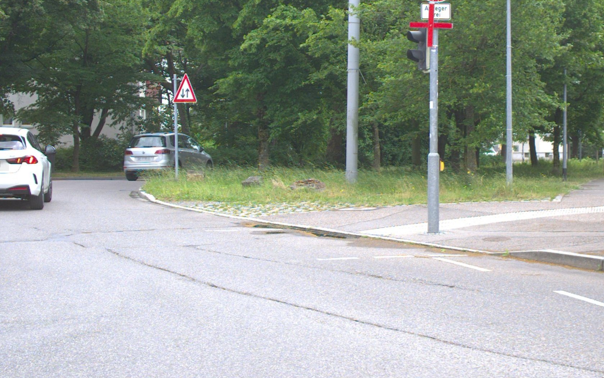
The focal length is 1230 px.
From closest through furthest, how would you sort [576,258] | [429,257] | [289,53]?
1. [576,258]
2. [429,257]
3. [289,53]

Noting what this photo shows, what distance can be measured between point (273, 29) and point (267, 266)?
17.2 meters

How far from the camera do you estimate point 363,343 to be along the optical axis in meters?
8.64

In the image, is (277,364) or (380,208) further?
(380,208)

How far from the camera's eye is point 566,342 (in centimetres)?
876

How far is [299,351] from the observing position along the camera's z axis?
8390mm

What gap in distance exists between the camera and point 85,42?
1871 inches

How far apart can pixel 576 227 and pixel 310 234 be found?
149 inches

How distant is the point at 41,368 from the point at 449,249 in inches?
339

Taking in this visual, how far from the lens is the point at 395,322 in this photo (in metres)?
9.72

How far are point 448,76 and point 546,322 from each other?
672 inches

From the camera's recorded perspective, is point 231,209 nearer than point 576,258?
No

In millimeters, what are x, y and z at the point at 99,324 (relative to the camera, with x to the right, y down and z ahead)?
(-1558, 1028, 9474)

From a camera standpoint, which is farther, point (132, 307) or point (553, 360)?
point (132, 307)

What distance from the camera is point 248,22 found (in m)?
30.4

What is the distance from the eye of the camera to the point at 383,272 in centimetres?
1311

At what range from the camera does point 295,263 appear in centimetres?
1392

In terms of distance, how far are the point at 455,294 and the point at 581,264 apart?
2.79 m

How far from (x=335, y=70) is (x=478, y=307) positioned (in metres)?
19.2

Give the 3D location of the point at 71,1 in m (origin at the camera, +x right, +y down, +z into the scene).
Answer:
(-8.54, -6.90, 45.60)

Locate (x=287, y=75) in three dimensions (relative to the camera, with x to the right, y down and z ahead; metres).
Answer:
(-0.38, -2.88, 31.43)

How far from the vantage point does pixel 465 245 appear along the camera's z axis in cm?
1579

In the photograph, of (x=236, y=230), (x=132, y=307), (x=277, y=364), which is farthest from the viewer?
(x=236, y=230)
